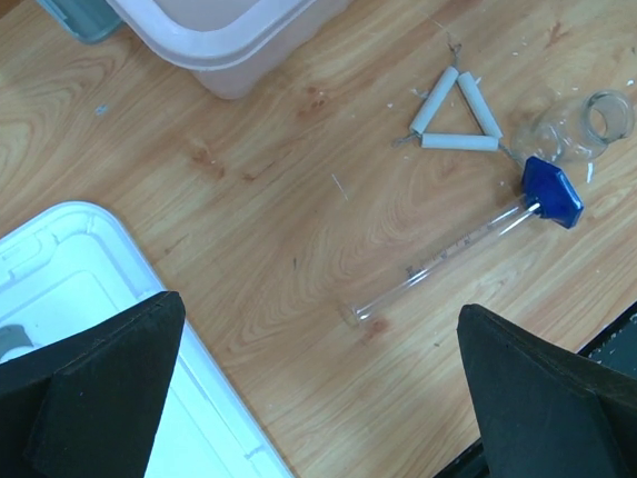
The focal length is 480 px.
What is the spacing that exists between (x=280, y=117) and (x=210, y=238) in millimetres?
100

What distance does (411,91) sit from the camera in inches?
14.02

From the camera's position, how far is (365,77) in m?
0.35

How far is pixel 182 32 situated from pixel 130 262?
0.582ft

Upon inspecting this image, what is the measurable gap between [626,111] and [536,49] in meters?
0.10

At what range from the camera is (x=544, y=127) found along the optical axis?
1.066ft

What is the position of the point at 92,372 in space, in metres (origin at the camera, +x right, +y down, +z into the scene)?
(-0.044, 0.026, 0.093)

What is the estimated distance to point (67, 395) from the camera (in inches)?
3.29

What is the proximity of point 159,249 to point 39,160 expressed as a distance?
0.332 feet

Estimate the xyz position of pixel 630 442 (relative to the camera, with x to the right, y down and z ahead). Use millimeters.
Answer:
(44, 28, 65)

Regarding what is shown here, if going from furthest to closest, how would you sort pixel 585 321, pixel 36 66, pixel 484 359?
1. pixel 585 321
2. pixel 36 66
3. pixel 484 359

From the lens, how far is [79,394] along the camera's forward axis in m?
0.09

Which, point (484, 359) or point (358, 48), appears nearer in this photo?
point (484, 359)

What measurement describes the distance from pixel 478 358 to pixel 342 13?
299mm

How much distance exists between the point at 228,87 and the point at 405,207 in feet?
0.49

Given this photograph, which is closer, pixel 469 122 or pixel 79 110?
pixel 79 110

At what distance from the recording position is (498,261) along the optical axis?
14.13 inches

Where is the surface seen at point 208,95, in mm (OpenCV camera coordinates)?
(-78, -102, 341)

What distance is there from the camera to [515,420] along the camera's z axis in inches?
4.11

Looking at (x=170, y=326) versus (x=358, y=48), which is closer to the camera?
(x=170, y=326)

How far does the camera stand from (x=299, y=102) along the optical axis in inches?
13.68

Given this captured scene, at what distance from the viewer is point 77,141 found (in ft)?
1.09

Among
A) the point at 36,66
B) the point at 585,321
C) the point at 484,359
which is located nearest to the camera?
the point at 484,359
